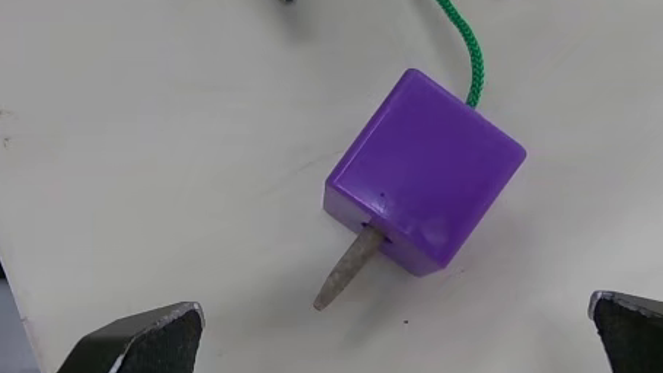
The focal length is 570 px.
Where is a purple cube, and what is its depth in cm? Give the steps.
Position in the image: (426, 172)
Edge pixels: (380, 230), (470, 108)
Size in the image = sqrt((470 - 380)^2 + (230 - 108)^2) = 152 px
Actual size: about 3.0 cm
Distance = focal length * actual size / size in the image = 570 * 3.0 / 152 = 11.2 cm
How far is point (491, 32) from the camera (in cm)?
14.1
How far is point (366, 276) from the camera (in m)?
0.134
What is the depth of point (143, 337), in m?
0.077
